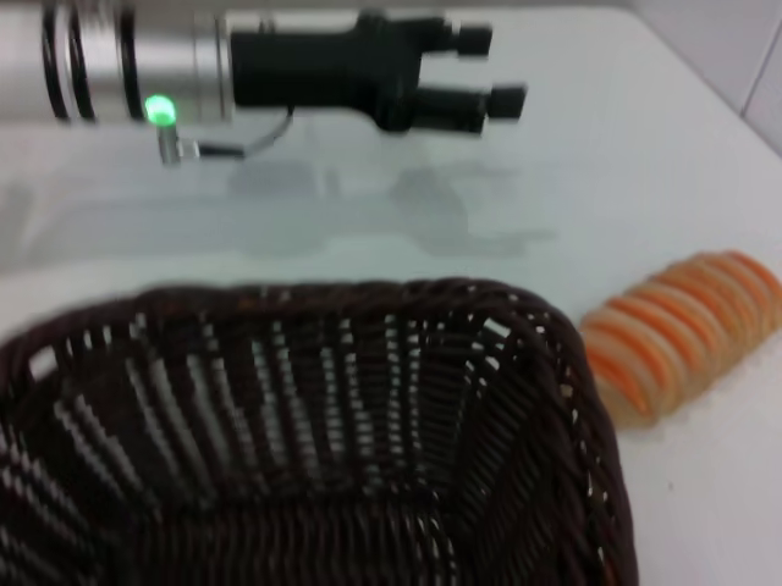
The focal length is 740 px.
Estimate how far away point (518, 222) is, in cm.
51.4
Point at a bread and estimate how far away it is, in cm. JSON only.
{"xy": [678, 329], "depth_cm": 36.8}
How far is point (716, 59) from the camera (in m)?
0.656
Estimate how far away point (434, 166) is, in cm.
56.5
